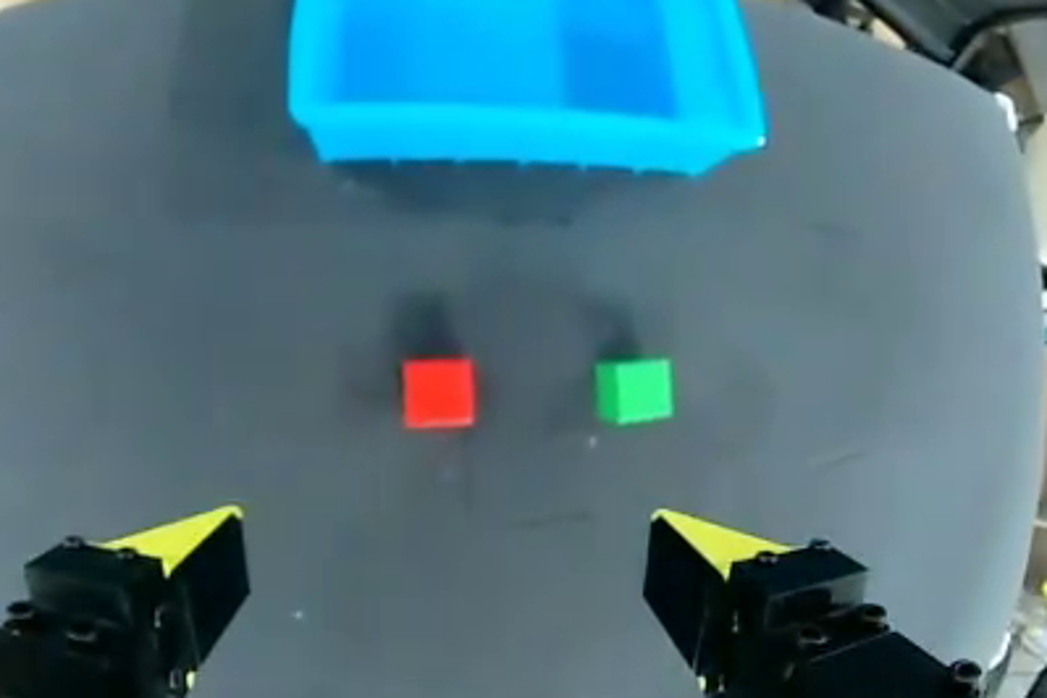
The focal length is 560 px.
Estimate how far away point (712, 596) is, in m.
0.07
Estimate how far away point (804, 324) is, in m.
0.31
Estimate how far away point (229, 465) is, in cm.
26.5
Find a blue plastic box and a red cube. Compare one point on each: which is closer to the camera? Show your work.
Blue plastic box: pixel (489, 11), depth ≈ 29.8 cm
Red cube: pixel (436, 381), depth ≈ 25.3 cm
Comparison: 25.3 < 29.8
Answer: red cube
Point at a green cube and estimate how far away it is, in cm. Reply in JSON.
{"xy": [636, 392], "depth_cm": 26.2}
